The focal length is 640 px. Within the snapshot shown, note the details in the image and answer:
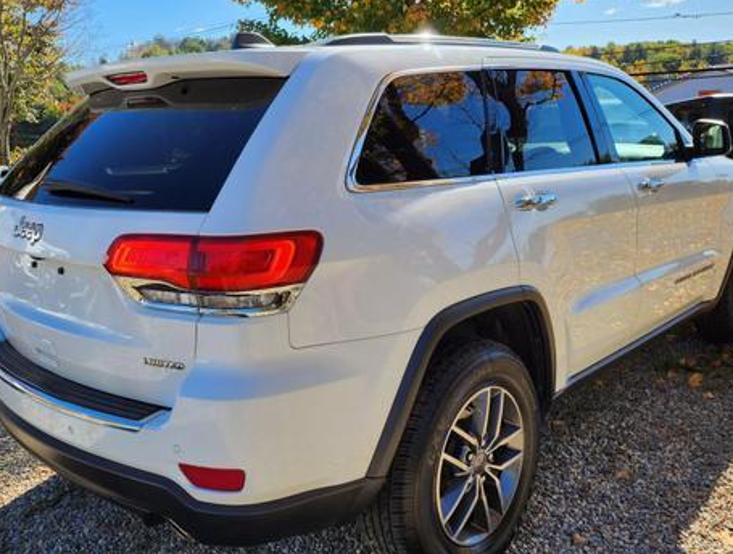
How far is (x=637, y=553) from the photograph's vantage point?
2531 mm

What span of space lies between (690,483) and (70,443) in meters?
2.59

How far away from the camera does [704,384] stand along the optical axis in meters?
3.95

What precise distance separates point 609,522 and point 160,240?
2138 millimetres

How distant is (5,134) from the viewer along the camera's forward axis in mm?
16092

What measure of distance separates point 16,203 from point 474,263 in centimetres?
168

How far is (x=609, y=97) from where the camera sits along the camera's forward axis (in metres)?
3.27

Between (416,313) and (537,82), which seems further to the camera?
(537,82)

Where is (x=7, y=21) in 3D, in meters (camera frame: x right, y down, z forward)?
(-8.27, -5.88, 14.36)

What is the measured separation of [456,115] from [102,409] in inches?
61.7

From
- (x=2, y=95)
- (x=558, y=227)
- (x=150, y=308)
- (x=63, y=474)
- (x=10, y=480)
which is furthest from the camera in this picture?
(x=2, y=95)

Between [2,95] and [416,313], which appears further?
[2,95]

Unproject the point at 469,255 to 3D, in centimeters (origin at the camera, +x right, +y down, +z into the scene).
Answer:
(35, -7, 216)

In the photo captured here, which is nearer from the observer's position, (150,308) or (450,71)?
(150,308)

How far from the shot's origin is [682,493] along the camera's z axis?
2887mm

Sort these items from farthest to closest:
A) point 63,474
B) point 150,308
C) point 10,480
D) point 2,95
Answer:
point 2,95
point 10,480
point 63,474
point 150,308

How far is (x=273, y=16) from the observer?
27.2ft

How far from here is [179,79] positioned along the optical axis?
6.98 ft

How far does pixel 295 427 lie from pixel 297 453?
0.08 metres

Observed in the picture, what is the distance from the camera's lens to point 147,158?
6.73 feet

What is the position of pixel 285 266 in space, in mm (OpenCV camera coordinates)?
(-218, -30, 1733)

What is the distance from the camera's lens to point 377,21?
24.5 feet

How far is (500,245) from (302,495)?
3.52 ft
